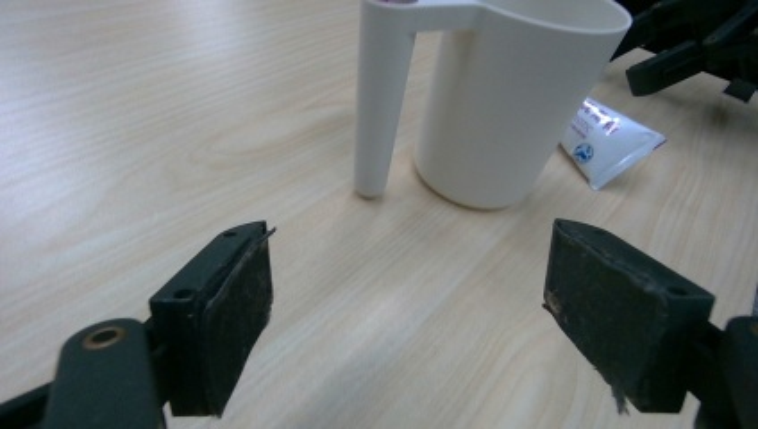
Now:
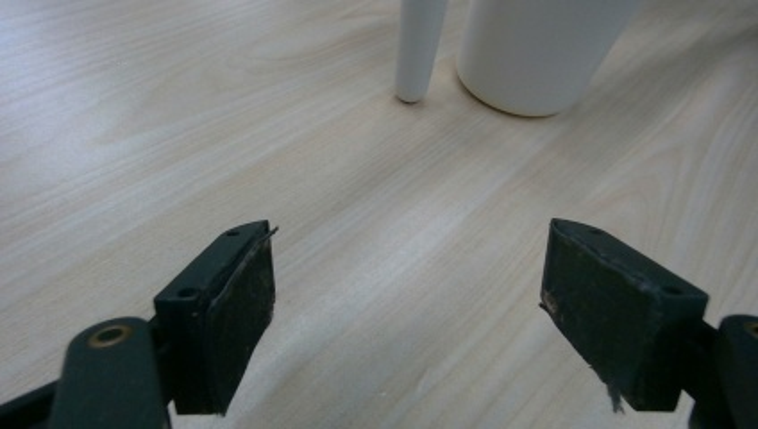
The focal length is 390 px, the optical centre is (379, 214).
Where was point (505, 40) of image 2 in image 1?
[457, 143]
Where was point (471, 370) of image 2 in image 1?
out of view
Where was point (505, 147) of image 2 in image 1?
[462, 242]
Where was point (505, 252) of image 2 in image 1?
[463, 359]
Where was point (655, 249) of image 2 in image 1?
hidden
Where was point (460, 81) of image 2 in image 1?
[417, 173]
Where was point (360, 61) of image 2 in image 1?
[322, 154]
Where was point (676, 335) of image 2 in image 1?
on the gripper
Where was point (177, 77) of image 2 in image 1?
[136, 175]
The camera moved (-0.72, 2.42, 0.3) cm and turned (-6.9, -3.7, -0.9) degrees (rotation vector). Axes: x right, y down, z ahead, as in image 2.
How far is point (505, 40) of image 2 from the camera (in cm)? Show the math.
In image 1: (457, 143)
Lens distortion: small
With the camera's turn undone = (457, 143) rotated by (6.9, 3.7, 0.9) degrees = (488, 93)
Parallax in y = 93 - 40 = 53 px
Pixels from centre = 93 - 214 = -121 px
Depth = (focal length × move down - pixels from centre × move ahead) / parallax = (390 × 2.42 - (-121) × 0.3) / 53 = (943.8 - (-36.3)) / 53 = 980.1 / 53 = 18.5 cm
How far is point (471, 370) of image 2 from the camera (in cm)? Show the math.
In image 1: out of view, so can't triangulate
Depth ≈ 12.6 cm
